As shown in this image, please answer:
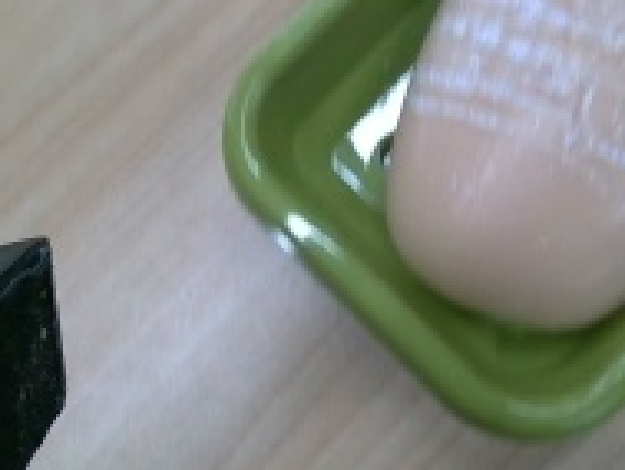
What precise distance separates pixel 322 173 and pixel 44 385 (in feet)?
0.276

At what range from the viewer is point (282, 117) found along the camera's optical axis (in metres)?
0.151

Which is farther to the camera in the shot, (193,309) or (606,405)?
(193,309)

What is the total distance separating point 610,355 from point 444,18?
0.224ft

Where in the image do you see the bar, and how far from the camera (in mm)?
(573,94), 124 mm

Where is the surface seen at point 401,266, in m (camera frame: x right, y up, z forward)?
(0.018, -0.006, 0.143)

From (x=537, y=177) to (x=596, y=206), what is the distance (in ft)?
0.037

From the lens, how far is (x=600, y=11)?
0.409 ft

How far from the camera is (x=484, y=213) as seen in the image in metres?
0.127

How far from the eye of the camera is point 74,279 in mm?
178

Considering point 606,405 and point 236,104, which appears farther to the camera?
point 236,104

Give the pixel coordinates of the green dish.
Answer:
(309, 74)

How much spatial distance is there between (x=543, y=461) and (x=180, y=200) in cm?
10.3

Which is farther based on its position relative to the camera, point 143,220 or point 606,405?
point 143,220

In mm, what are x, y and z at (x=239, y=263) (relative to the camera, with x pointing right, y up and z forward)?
(-17, -7, 171)

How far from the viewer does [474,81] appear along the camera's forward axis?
129 mm

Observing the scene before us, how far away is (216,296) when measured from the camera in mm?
171

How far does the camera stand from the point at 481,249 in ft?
0.419

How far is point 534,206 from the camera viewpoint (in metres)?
0.125
